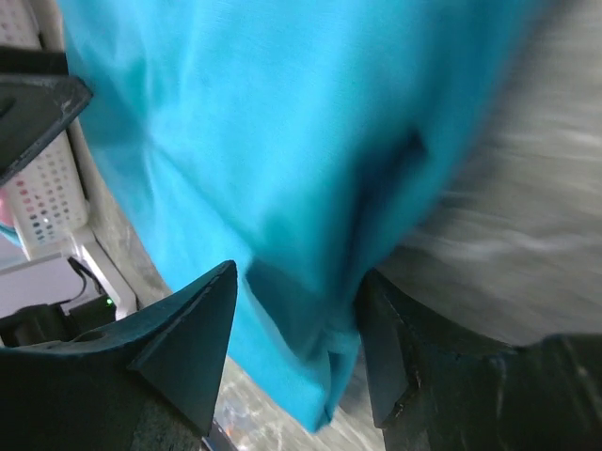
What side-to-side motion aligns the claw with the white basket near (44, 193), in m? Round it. 0.32m to the left
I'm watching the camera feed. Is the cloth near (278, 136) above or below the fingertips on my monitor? above
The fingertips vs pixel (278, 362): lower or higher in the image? higher
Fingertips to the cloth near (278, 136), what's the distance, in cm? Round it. around 6cm
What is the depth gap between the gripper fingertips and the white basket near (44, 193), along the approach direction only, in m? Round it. around 0.23m
